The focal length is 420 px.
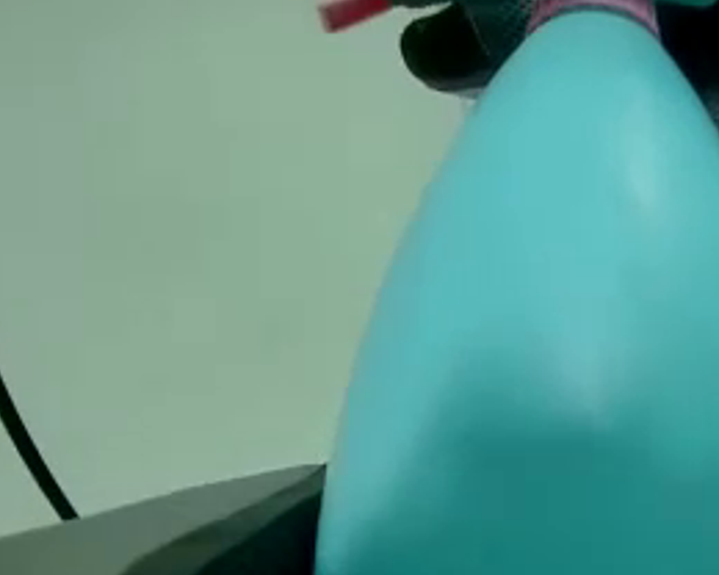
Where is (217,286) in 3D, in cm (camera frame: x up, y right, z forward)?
(0.1, -36.7, 114.9)

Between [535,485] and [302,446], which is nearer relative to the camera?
[535,485]

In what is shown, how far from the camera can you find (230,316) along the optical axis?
117.0 centimetres

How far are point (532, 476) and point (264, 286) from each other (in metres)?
1.212

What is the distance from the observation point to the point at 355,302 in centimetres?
142.8

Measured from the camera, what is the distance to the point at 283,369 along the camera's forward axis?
1.263 metres

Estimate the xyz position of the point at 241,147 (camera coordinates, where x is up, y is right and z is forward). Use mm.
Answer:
(371, -335, 1185)

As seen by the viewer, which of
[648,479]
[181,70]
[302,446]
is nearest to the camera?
[648,479]

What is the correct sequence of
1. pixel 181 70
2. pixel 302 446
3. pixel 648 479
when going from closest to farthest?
pixel 648 479 < pixel 181 70 < pixel 302 446

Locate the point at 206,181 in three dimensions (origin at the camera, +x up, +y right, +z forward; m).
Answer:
(0.263, -0.403, 1.126)

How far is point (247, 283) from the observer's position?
1.202 meters

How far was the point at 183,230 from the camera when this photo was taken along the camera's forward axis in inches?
43.14

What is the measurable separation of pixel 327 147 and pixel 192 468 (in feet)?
3.217

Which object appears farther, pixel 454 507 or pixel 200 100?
pixel 200 100

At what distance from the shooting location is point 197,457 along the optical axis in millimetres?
1096

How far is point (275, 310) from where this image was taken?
1.252 meters

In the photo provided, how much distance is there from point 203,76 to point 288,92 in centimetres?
26.2

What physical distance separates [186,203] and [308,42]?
642mm

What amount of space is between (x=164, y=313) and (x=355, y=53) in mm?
1031

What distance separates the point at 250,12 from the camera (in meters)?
1.167

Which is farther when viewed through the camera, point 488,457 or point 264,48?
point 264,48

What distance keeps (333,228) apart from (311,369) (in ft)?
1.431

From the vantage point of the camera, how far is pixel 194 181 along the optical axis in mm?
1110
